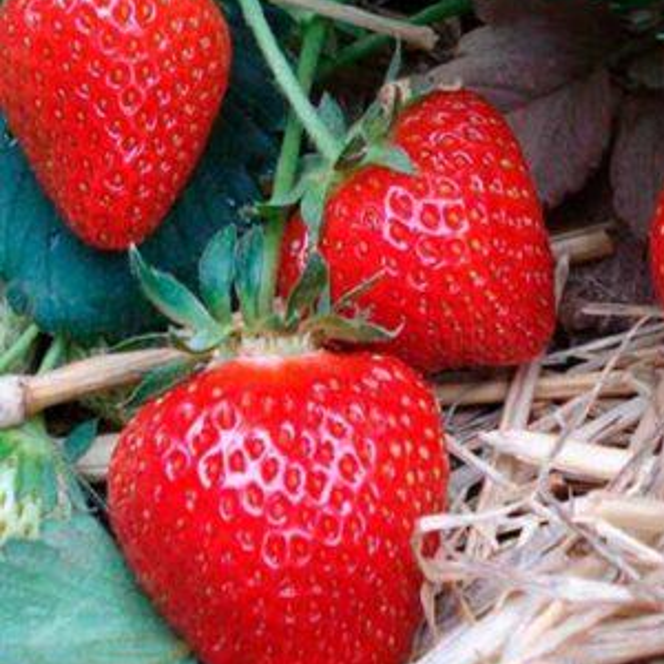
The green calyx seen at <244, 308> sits 33.5 cm from the camera.
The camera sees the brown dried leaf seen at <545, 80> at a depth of 36.3 cm.
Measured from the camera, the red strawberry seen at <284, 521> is 32.0 cm away.
